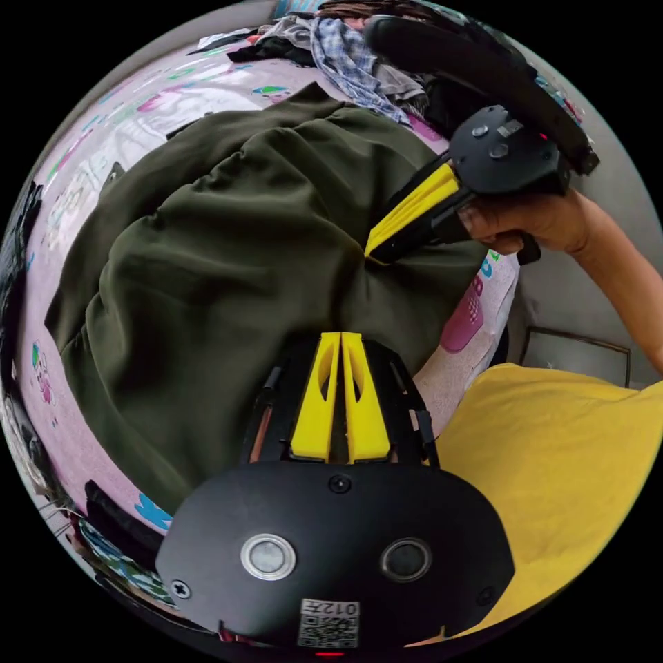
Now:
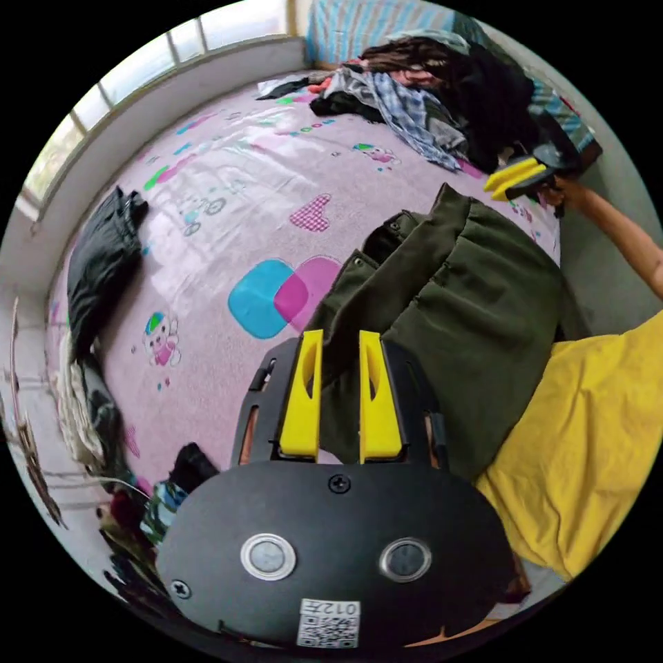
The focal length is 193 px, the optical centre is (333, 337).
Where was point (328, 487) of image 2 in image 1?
on the gripper
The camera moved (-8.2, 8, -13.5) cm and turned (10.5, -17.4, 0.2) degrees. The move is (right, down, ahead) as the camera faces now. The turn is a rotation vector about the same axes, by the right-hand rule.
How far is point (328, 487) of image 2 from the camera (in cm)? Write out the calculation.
Match in image 1: it moves with the camera, so can't triangulate
Depth by eye ≈ 4.6 cm
